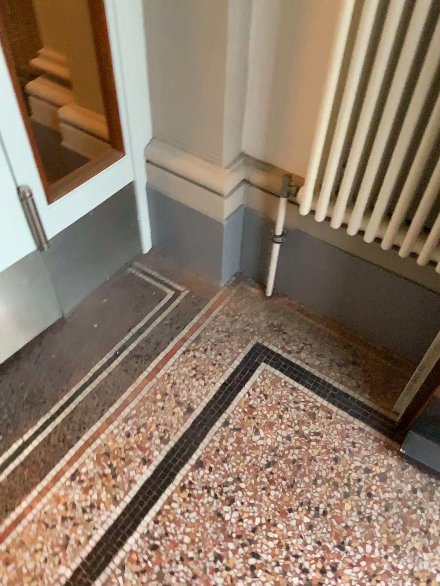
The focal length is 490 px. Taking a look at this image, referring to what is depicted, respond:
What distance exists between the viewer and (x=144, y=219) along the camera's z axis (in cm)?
166

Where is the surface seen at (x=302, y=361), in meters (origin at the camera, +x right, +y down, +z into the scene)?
(0.26, 0.23, 1.49)

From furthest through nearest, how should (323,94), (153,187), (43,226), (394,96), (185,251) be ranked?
(185,251)
(153,187)
(43,226)
(323,94)
(394,96)

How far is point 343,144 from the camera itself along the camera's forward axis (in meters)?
1.13

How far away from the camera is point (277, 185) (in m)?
1.39

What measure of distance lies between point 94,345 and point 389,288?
895 millimetres

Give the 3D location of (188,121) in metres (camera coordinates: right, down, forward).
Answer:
(-0.09, -0.47, 1.38)

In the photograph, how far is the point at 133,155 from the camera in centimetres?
146

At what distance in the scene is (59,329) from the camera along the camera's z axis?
1.53m

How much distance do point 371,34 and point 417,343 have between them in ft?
2.87

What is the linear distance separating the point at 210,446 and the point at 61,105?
123 centimetres

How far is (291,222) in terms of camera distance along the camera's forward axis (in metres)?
1.45

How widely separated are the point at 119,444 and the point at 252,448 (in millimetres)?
355

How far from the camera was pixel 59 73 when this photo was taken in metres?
1.67

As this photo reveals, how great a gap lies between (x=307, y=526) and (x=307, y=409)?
1.02 feet

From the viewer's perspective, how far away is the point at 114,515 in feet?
3.87

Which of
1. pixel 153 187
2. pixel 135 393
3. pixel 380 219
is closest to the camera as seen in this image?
pixel 380 219

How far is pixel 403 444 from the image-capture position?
1279 millimetres

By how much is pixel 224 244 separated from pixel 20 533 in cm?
96

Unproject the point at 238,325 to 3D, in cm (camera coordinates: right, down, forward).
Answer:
(6, 12, 157)

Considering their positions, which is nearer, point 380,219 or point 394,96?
point 394,96

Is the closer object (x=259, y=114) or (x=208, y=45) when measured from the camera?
(x=208, y=45)

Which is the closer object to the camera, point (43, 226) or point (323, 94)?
point (323, 94)
